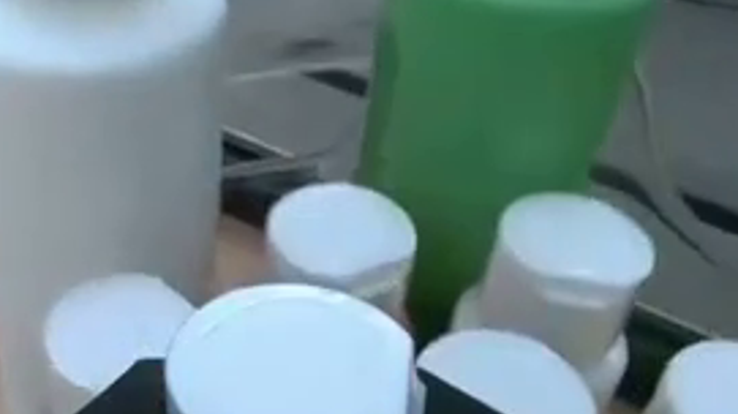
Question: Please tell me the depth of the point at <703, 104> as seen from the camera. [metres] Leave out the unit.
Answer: 2.181

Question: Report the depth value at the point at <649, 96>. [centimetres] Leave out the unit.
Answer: 218.0

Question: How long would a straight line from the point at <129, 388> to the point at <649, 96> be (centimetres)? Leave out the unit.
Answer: 220.1

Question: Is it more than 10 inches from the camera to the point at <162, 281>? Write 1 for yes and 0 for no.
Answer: 0

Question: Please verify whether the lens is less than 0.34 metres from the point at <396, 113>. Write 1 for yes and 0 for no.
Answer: 1

